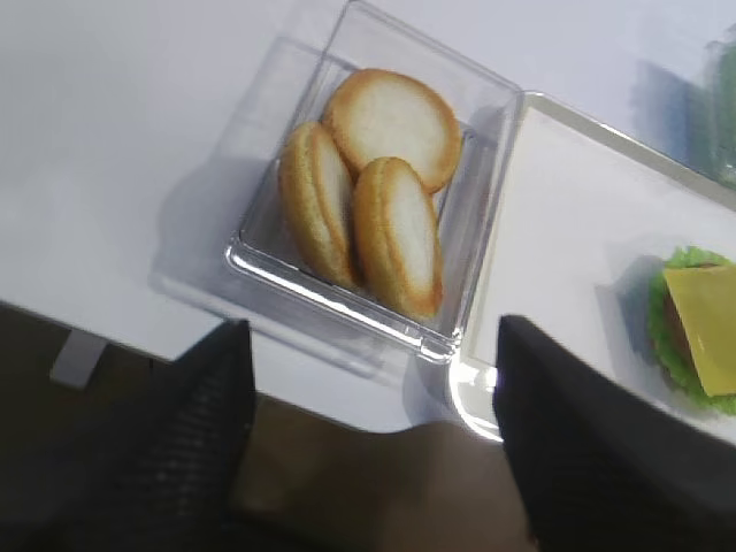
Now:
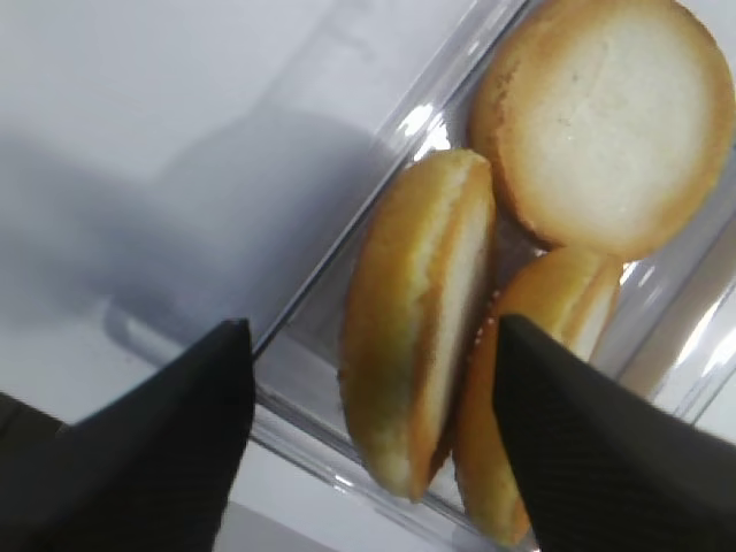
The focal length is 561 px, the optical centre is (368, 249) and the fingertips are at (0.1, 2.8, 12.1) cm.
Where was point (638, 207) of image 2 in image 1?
[423, 162]
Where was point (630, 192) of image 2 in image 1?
[416, 156]
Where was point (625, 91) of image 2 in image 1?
[392, 112]
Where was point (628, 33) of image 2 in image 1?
[382, 89]
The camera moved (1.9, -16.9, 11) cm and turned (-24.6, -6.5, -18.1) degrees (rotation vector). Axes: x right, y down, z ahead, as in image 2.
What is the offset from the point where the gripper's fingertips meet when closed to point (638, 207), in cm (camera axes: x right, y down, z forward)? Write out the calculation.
Match in image 1: (423, 162)
Lens distortion: small
Without the rotation = (423, 162) rotated by (24.6, 6.5, 18.1) degrees = (576, -83)
Shift in y = -83 − 207 = -290 px
Pixels from centre = -83 − 249 = -332 px
Depth = (focal length × move down − pixels from centre × move ahead) ÷ shift = (561 × (-16.9) − (-332) × 11) ÷ (-290) = (-9480.9 − (-3652)) ÷ (-290) = -5828.9 ÷ (-290) = 20.1 cm
Right of the camera = (x − centre x) × depth ÷ focal length = (638 − 368) × 20.1 ÷ 561 = 9.7 cm
Down from the camera = (y − centre y) × depth ÷ focal length = (207 − 249) × 20.1 ÷ 561 = -1.5 cm
Offset = (right, down, depth) − fingertips = (9.7, -1.5, 20.1) − (0.1, 2.8, 12.1) = (9.6, -4.3, 8.0) cm
Between the fingers? no
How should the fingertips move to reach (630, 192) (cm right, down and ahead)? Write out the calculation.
Match in image 1: (416, 156)
Lens distortion: small
Without the rotation = (416, 156) rotated by (24.6, 6.5, 18.1) degrees = (571, -93)
Shift in y = -93 − 192 = -285 px
Pixels from centre = -93 − 249 = -342 px
Depth = (focal length × move down − pixels from centre × move ahead) ÷ shift = (561 × (-16.9) − (-342) × 11) ÷ (-285) = (-9480.9 − (-3762)) ÷ (-285) = -5718.9 ÷ (-285) = 20.1 cm
Right of the camera = (x − centre x) × depth ÷ focal length = (630 − 368) × 20.1 ÷ 561 = 9.4 cm
Down from the camera = (y − centre y) × depth ÷ focal length = (192 − 249) × 20.1 ÷ 561 = -2.0 cm
Offset = (right, down, depth) − fingertips = (9.4, -2.0, 20.1) − (0.1, 2.8, 12.1) = (9.3, -4.8, 8.0) cm
Between the fingers? no
